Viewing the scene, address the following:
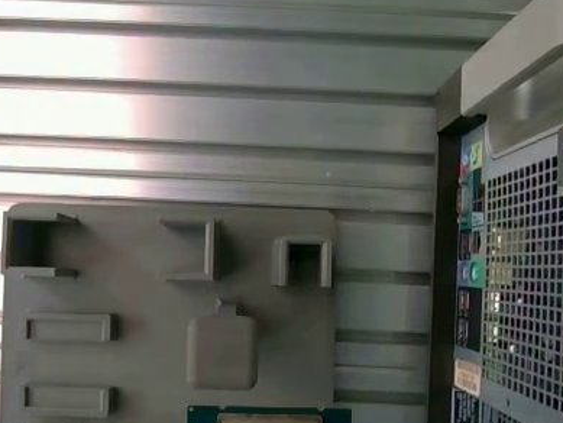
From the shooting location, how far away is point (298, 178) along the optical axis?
38.8cm

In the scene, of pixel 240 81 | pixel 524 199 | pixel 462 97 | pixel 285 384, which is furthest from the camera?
pixel 240 81

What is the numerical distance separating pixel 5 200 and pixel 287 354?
8.49 inches

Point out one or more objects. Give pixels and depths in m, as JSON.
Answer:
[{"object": "grey fixture plate", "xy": [162, 333], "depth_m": 0.364}]

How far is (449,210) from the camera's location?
1.225ft

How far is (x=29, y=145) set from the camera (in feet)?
1.243

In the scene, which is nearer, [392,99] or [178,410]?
[178,410]

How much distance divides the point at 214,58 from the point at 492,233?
209mm

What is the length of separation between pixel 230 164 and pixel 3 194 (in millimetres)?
156

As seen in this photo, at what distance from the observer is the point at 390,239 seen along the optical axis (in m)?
0.388

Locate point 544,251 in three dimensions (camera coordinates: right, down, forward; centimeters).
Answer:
(11.9, 1.8, 26.8)

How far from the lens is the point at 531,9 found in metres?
0.263

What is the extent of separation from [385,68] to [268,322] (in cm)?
18.7

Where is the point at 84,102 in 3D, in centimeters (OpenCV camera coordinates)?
(-13.3, -7.4, 38.4)

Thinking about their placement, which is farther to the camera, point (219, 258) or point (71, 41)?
point (71, 41)

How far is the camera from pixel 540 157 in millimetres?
277

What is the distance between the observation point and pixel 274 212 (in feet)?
1.244

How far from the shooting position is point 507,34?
0.939 ft
